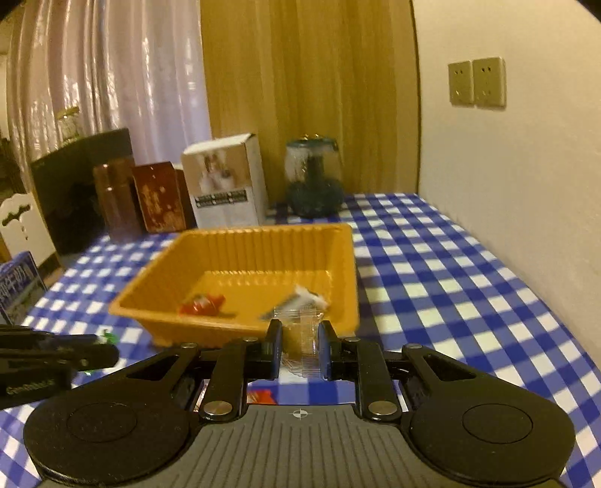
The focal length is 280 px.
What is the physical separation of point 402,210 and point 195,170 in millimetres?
444

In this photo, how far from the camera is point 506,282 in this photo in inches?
13.11

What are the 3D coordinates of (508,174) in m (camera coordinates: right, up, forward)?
(0.329, 0.135, 0.338)

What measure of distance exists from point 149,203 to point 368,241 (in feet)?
1.54

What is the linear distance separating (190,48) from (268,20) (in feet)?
3.24

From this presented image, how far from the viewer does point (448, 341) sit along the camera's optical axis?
0.883 ft

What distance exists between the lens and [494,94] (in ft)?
1.03

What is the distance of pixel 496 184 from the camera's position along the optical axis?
1.229ft

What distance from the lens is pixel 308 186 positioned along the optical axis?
548 millimetres

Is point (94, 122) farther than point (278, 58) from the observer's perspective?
Yes

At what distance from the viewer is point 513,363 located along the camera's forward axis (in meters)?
0.22

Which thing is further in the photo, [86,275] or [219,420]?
[86,275]

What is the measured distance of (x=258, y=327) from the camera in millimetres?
234

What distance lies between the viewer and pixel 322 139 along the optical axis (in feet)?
1.70

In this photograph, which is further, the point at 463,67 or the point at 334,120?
the point at 334,120

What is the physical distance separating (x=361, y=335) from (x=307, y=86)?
539 millimetres

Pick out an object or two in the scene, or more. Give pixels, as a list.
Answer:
- clear-wrapped snack [301,338]

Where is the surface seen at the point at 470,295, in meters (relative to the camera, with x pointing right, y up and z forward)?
(0.230, -0.048, 0.328)
